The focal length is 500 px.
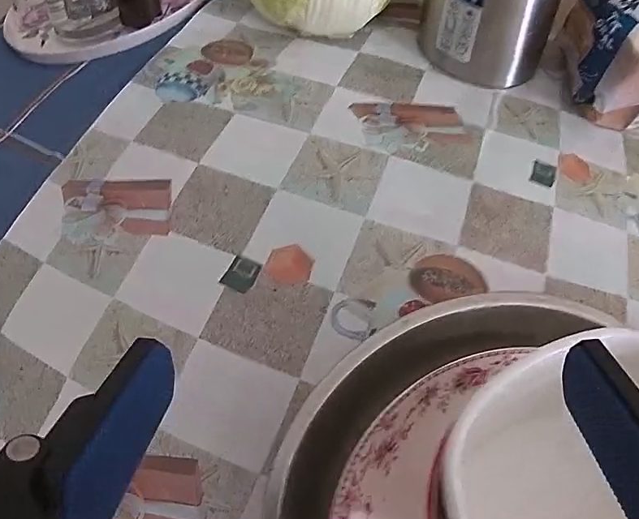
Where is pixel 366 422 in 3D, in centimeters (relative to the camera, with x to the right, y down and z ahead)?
(2.0, 7.4, 21.7)

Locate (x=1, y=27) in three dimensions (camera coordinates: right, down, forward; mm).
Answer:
(-418, -279, 491)

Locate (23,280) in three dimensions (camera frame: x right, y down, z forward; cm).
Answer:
(-21.4, 2.1, 31.4)

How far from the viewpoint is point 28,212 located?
0.343m

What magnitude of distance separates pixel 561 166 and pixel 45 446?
1.319 ft

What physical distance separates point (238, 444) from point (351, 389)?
88mm

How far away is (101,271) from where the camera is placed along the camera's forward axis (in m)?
0.321

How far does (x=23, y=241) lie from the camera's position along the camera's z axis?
330 mm

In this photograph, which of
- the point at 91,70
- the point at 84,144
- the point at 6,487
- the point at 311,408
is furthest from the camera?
the point at 91,70

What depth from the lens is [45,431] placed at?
0.262 m

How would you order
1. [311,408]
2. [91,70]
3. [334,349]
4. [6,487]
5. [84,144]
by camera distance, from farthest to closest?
[91,70] > [84,144] > [334,349] > [311,408] > [6,487]

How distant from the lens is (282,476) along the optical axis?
199 millimetres

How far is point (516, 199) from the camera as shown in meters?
0.355

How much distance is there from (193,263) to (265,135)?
0.409ft

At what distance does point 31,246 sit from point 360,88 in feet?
0.993

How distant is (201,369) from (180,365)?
0.013m

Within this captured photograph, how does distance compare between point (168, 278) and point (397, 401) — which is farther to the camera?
point (168, 278)

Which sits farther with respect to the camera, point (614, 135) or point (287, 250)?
point (614, 135)

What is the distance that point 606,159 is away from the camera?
1.237 feet

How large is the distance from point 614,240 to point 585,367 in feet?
0.954

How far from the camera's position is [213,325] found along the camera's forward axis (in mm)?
304

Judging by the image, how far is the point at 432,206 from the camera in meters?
0.351

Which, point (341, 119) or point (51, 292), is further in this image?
point (341, 119)
